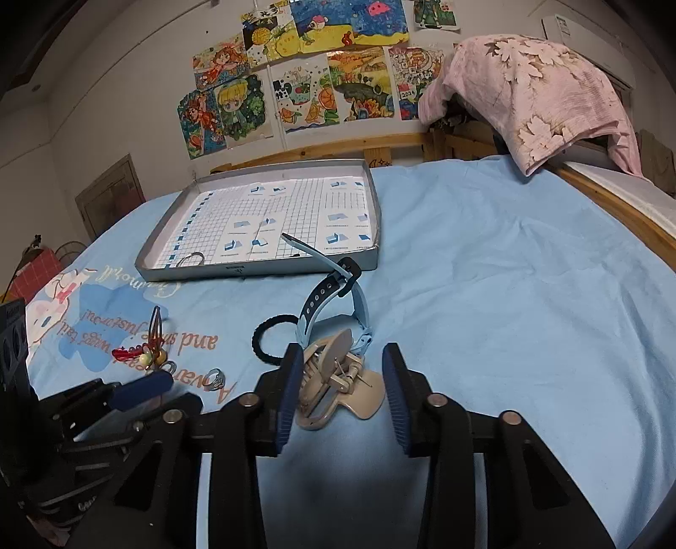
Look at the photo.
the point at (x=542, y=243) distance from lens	209 millimetres
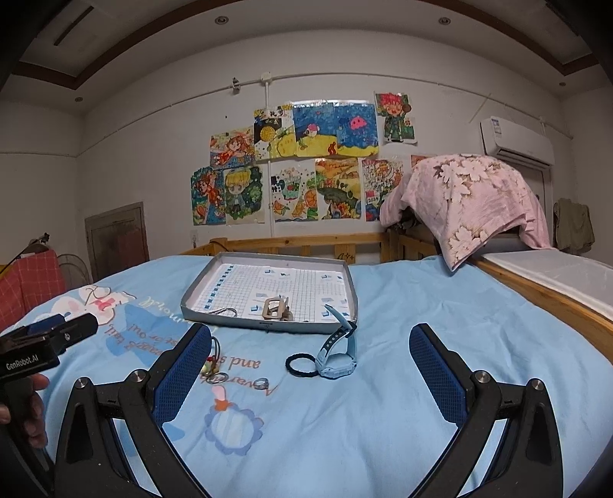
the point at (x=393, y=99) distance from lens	1191 millimetres
